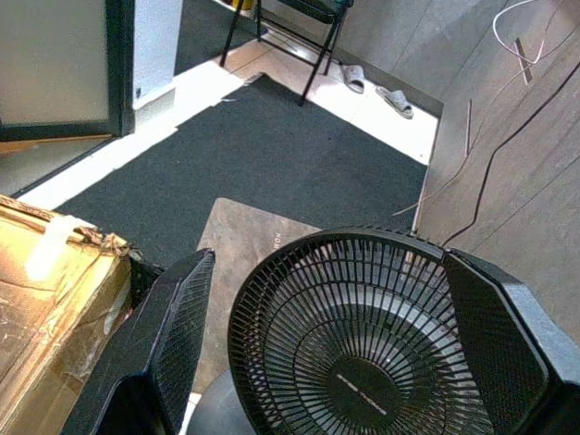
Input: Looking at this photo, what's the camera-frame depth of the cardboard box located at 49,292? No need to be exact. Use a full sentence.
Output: Along the camera's viewing axis, the cardboard box located at 49,292 is 35 cm out.
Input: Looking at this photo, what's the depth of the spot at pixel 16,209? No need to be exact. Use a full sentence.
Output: Along the camera's viewing axis, the spot at pixel 16,209 is 37 cm out.
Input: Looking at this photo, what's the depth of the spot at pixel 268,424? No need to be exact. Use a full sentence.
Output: Along the camera's viewing axis, the spot at pixel 268,424 is 44 cm out.
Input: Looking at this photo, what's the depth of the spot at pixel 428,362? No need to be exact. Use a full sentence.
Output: Along the camera's viewing axis, the spot at pixel 428,362 is 33 cm out.
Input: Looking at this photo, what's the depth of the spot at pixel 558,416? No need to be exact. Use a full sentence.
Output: Along the camera's viewing axis, the spot at pixel 558,416 is 7 cm out.
